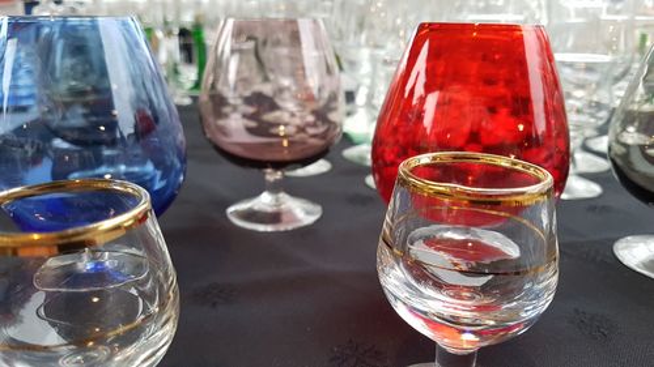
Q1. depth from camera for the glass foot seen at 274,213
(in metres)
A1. Depth: 0.487 metres.

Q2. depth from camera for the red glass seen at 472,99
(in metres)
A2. Depth: 0.394 metres.

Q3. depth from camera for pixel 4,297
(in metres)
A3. Depth: 0.295 metres.

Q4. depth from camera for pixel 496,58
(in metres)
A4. Depth: 0.392 metres.

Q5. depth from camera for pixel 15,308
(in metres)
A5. Depth: 0.300 metres.

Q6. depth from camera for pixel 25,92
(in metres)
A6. Depth: 0.386 metres.

